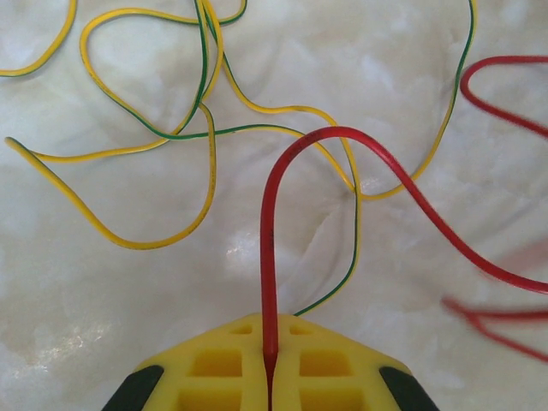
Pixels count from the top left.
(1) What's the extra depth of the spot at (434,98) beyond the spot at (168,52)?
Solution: Something like 24 millimeters.
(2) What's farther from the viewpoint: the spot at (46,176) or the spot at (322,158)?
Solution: The spot at (322,158) is the farther one.
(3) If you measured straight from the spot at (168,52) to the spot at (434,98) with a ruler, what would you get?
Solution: approx 110 millimeters
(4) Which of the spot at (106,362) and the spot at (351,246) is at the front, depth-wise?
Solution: The spot at (106,362) is closer to the camera.
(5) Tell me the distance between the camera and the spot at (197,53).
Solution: The depth is 121 millimeters.
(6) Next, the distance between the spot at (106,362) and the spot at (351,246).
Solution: That's roughly 96 millimeters.
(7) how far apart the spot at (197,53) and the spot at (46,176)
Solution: approx 66 millimeters
